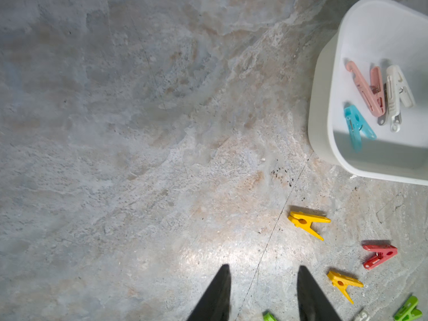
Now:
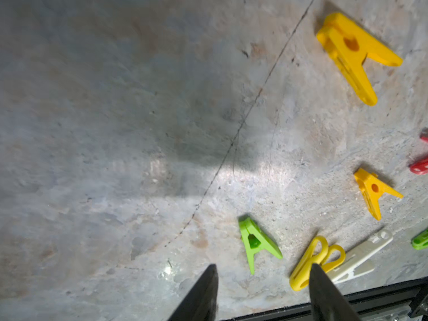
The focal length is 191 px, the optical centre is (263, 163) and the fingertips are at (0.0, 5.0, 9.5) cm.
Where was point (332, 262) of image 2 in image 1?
out of view
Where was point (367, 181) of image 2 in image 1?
[333, 280]
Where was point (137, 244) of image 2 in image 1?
out of view
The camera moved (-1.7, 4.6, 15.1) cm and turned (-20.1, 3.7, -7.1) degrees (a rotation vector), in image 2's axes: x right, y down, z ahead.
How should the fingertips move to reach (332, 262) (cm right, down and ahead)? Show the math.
Match in image 1: out of view, so can't triangulate
Depth by eye ≈ 18.1 cm
Right of the camera ≈ 6.5 cm
Down from the camera ≈ 8.8 cm
Offset = (right, down, depth) - fingertips = (6.5, 8.8, 18.1) - (0.0, 5.0, 9.5) = (6.5, 3.8, 8.6) cm
Would closing now pinch that exact spot? no
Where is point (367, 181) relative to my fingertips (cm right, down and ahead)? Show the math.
Match in image 1: (333, 280)
Lens distortion: small
With the camera's turn undone = (333, 280) rotated by (20.1, -3.7, 7.1) degrees = (302, 206)
Parallax in x = 302 - 367 = -65 px
Pixels from centre = 302 - 263 = 39 px
Depth = (focal length · move right - pixels from centre · move ahead) / parallax = (191 · (-1.7) - 39 · 15.1) / (-65) = (-324.7 - 588.9) / (-65) = -913.6 / (-65) = 14.1 cm
Right of the camera ≈ 7.6 cm
Down from the camera ≈ 1.2 cm
Offset = (right, down, depth) - fingertips = (7.6, 1.2, 14.1) - (0.0, 5.0, 9.5) = (7.6, -3.8, 4.6) cm
Would closing now pinch that exact spot? no
